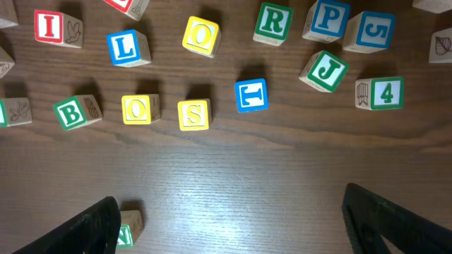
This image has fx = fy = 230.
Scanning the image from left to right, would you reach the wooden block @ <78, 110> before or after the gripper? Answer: Before
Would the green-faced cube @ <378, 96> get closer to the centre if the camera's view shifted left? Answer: No
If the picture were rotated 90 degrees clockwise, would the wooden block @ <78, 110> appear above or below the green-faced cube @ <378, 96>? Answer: Above
